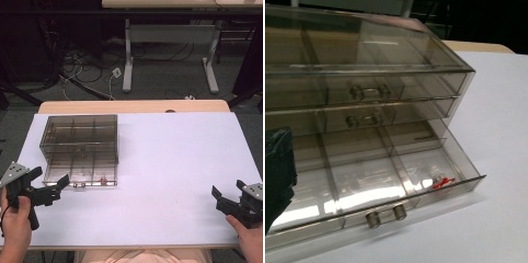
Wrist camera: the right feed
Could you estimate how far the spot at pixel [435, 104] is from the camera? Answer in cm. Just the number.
28.0
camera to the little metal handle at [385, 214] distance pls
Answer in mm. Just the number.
220
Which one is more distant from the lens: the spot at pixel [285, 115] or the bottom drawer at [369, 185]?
bottom drawer at [369, 185]
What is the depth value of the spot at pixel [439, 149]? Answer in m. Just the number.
0.316
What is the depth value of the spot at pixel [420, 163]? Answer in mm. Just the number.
291
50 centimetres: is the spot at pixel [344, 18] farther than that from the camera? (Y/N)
N
